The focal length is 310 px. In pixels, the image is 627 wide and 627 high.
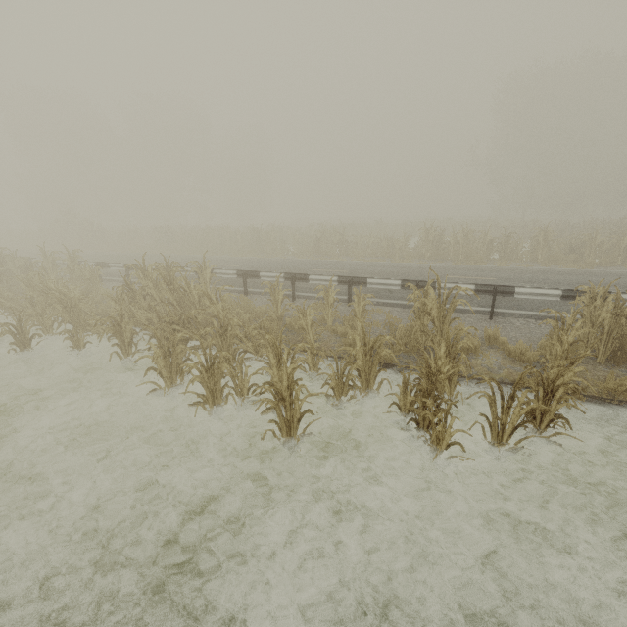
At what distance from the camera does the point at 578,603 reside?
3199 mm

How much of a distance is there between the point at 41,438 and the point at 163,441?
2.33m

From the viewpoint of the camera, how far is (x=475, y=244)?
18391 millimetres

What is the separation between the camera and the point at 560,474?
4707 millimetres

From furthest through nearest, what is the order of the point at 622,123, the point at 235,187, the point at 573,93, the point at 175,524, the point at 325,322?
1. the point at 235,187
2. the point at 622,123
3. the point at 573,93
4. the point at 325,322
5. the point at 175,524

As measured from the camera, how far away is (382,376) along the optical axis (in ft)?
22.2

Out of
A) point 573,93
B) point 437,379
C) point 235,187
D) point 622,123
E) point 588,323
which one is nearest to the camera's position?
point 437,379

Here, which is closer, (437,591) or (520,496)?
(437,591)

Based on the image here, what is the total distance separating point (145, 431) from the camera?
5898 mm

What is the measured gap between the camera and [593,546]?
3.72m

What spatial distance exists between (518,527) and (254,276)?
9861 mm

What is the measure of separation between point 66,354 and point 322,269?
9991mm

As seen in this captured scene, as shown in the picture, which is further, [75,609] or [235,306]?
[235,306]

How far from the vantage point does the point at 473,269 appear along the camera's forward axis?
1388cm

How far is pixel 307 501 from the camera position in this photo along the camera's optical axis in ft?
14.5

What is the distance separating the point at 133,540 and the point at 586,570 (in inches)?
209

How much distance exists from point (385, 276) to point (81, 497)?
11310 millimetres

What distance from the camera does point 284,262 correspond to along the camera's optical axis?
17328 mm

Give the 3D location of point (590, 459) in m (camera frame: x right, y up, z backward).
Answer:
(4.37, -2.31, -4.95)

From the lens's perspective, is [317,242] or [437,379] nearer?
[437,379]
